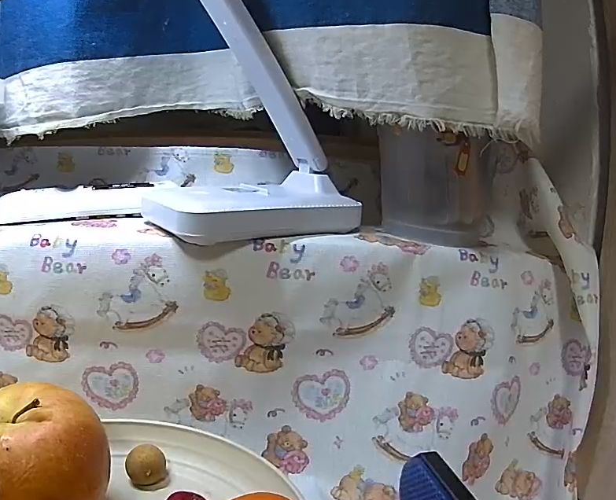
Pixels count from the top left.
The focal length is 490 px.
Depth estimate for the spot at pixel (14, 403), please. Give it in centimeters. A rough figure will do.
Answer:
About 18 cm
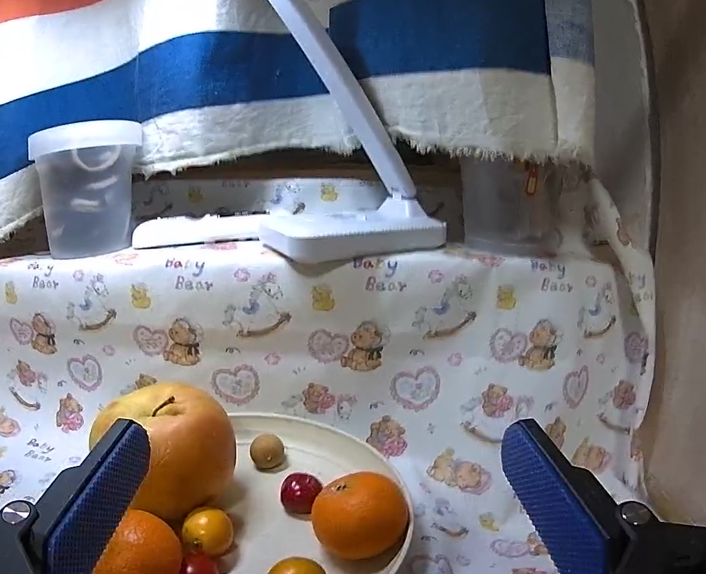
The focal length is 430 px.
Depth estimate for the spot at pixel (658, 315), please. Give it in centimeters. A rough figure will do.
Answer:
About 26 cm
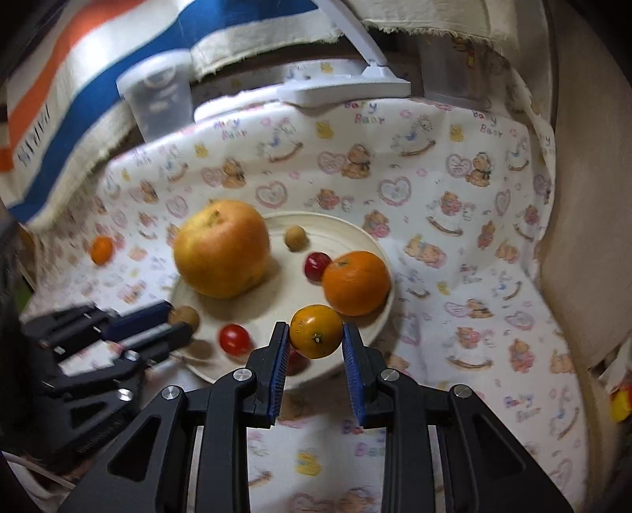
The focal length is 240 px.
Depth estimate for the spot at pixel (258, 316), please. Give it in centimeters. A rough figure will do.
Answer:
About 19 cm
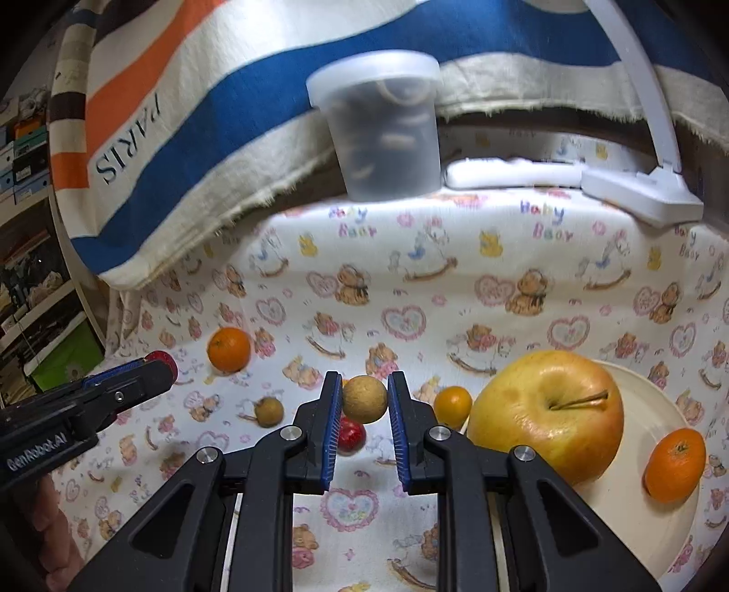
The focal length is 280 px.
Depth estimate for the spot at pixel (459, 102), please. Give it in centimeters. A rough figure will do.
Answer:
About 16 cm
